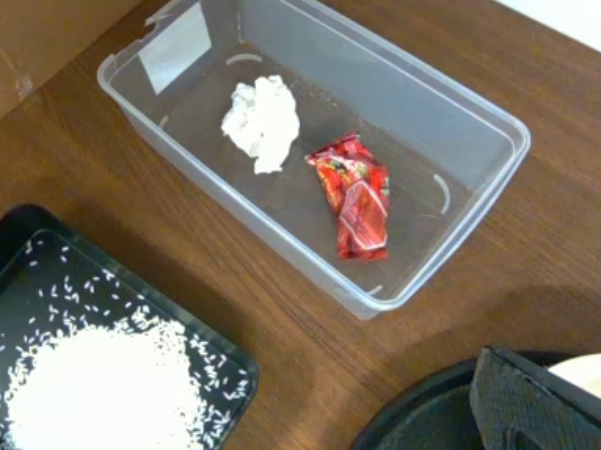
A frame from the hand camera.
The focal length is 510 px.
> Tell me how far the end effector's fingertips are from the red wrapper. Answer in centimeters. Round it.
37 cm
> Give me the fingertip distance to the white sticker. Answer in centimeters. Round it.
45 cm
